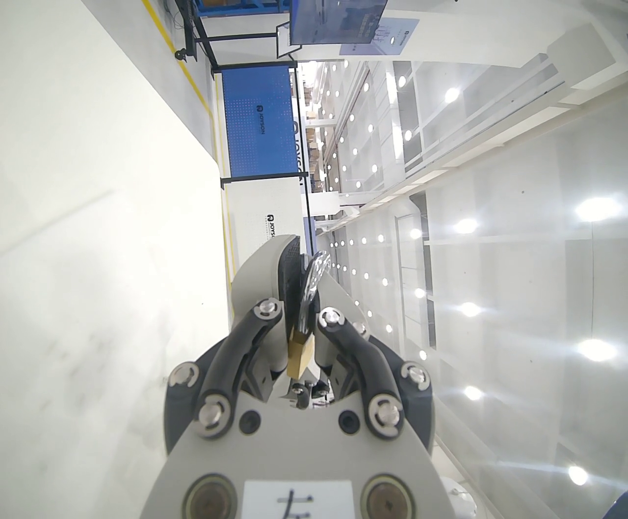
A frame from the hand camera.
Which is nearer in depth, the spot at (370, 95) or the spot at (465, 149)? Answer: spot at (465, 149)
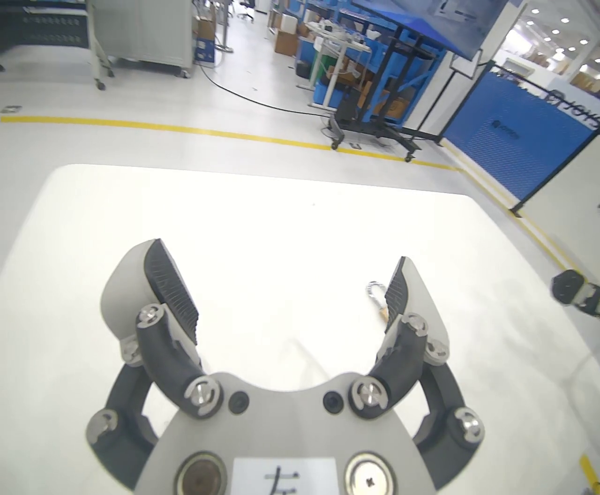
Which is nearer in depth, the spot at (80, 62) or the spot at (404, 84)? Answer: spot at (80, 62)
